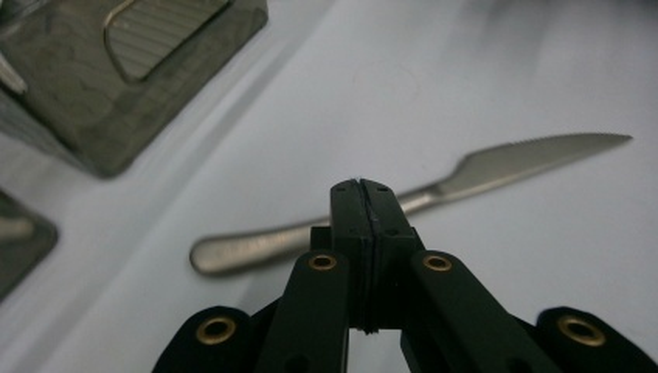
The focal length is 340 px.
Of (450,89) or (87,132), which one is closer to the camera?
(87,132)

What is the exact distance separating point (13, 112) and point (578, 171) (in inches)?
10.16

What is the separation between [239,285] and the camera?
0.453 ft

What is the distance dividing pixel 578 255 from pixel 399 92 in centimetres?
12.3

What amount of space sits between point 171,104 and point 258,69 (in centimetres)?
5.9

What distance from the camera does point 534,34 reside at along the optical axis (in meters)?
0.234

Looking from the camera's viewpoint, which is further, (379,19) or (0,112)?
(379,19)

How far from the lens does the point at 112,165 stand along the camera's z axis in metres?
0.157

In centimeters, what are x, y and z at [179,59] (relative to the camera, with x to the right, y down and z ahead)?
(-7.5, -6.3, 16.7)

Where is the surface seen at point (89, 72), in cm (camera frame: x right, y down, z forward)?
(-9.2, -4.4, 12.8)

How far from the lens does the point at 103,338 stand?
0.417ft

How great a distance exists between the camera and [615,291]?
0.468ft

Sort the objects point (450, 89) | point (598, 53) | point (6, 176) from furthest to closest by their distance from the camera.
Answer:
point (598, 53) > point (450, 89) > point (6, 176)

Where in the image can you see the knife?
(404,204)

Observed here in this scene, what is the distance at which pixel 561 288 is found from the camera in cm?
14.3

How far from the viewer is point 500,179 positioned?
0.169 metres

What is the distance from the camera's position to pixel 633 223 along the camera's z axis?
0.525 feet

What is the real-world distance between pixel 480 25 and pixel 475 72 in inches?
2.01
